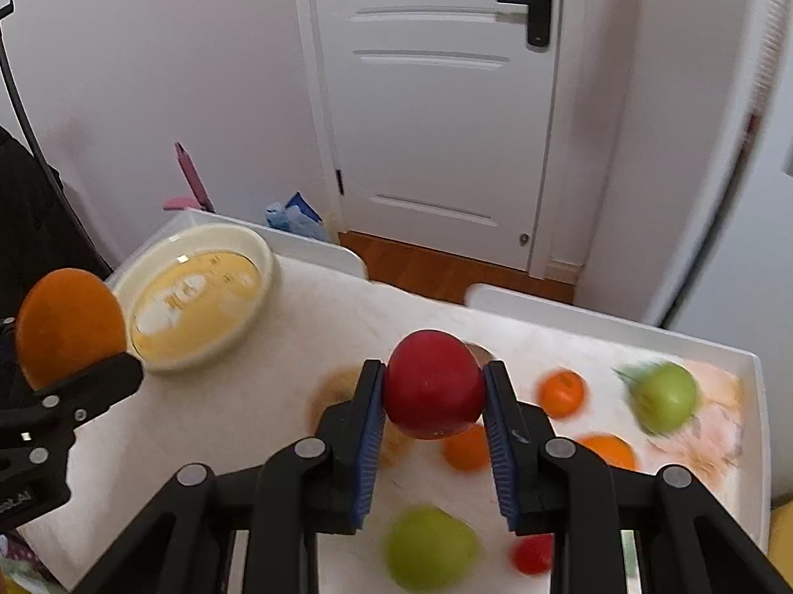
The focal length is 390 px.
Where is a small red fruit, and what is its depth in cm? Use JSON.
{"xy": [434, 390], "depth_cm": 10.6}
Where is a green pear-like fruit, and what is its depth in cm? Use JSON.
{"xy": [430, 549], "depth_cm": 17.0}
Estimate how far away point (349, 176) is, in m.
1.44
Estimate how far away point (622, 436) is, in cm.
25.6
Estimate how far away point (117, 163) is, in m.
0.65
